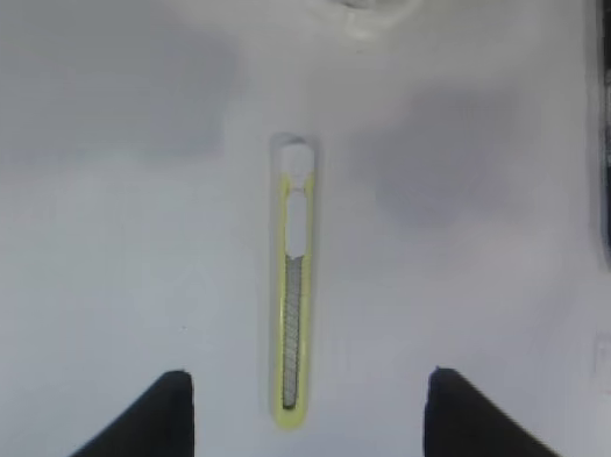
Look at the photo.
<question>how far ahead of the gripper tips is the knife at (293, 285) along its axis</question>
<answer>~13.3cm</answer>
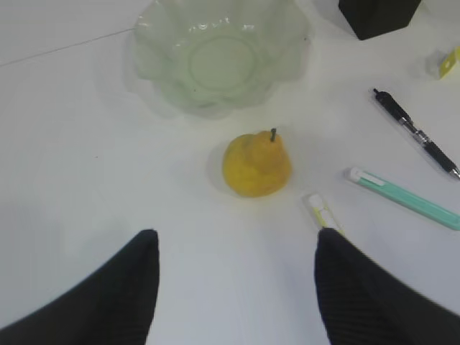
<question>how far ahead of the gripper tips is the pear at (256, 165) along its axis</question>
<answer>~22.8cm</answer>
